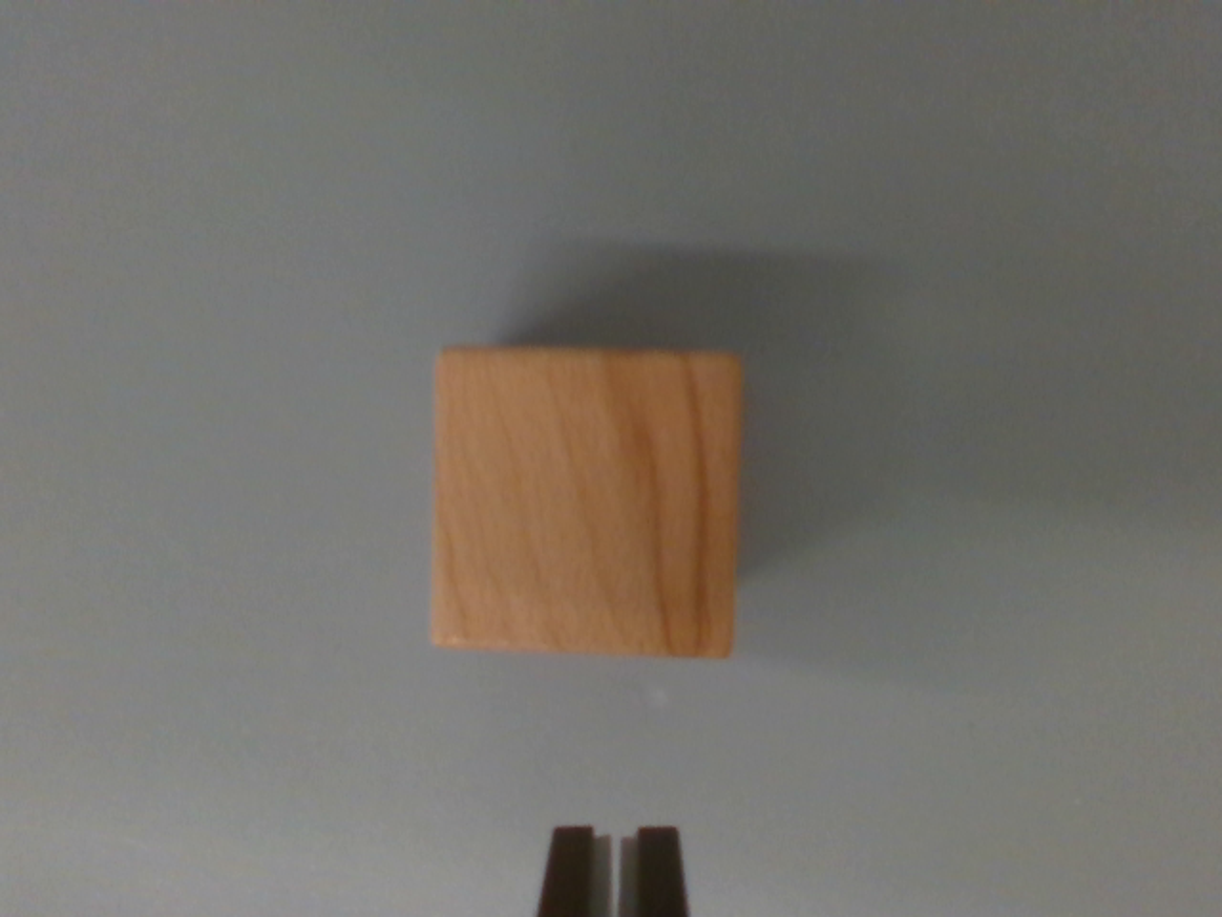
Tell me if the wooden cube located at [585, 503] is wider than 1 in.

yes

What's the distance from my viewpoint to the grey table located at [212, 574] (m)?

Looks like 0.211 m.

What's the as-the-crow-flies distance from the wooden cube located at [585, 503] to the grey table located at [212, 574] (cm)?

They're about 8.2 cm apart.

